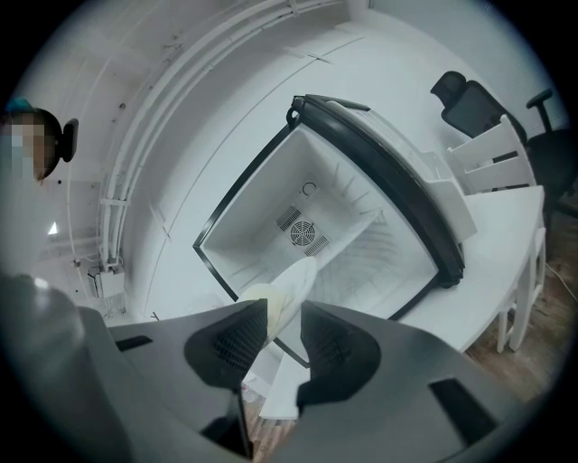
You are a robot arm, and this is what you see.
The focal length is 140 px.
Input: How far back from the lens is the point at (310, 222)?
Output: 44.9 cm
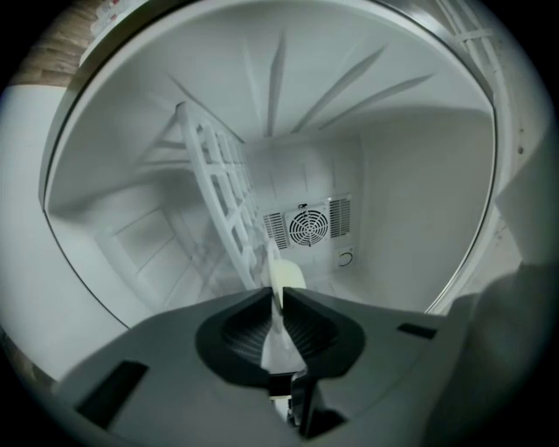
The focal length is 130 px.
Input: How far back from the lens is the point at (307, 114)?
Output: 10.2 cm
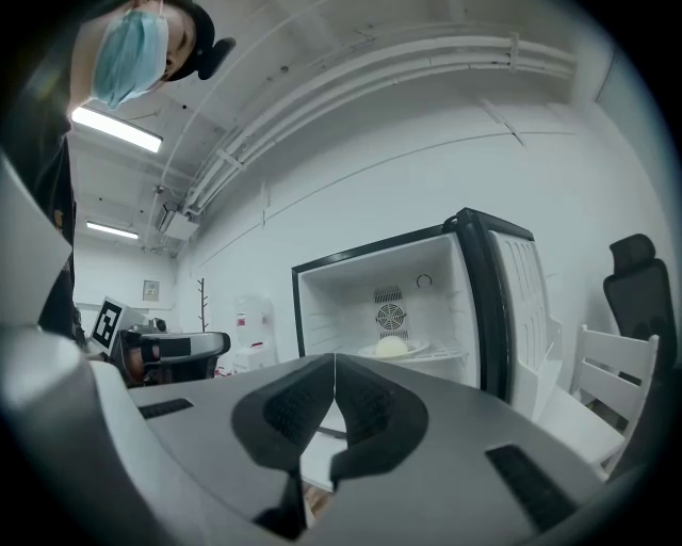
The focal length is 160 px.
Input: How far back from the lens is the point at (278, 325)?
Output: 132.7 cm
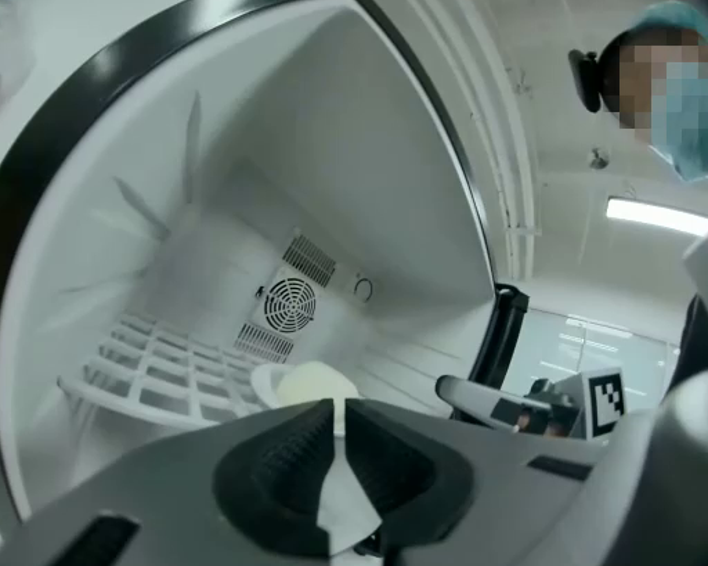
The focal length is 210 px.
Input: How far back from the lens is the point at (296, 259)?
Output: 29.2 cm
